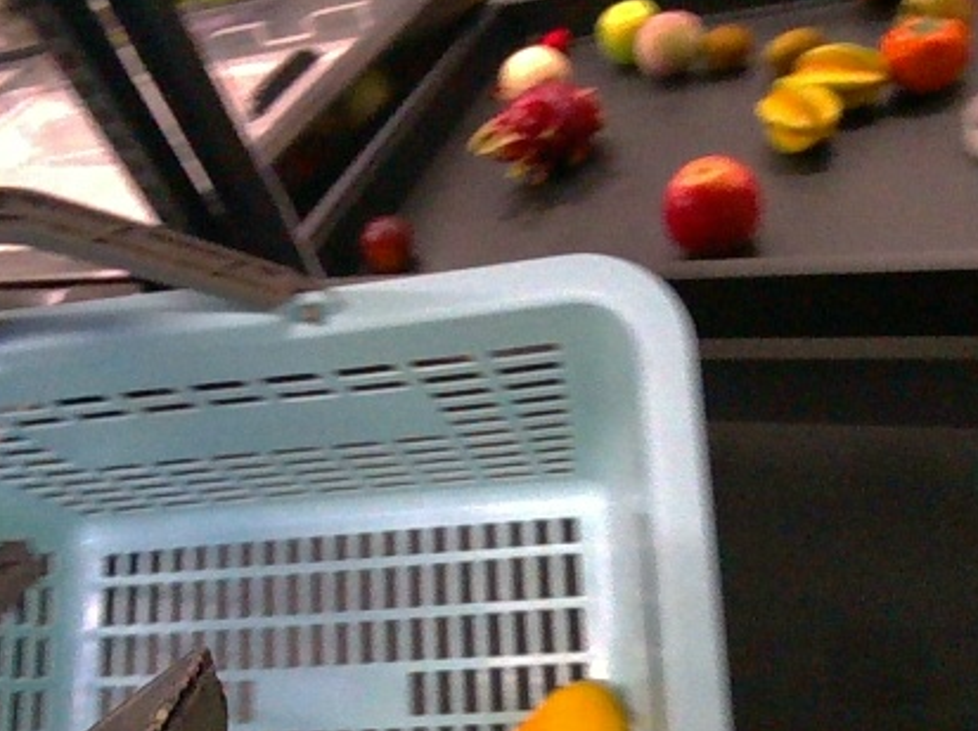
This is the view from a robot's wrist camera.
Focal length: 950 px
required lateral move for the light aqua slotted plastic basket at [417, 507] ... left
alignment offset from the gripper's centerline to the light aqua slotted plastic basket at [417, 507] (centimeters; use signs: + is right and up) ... (-5.9, -20.7)
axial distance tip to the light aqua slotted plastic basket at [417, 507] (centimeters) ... 35.3
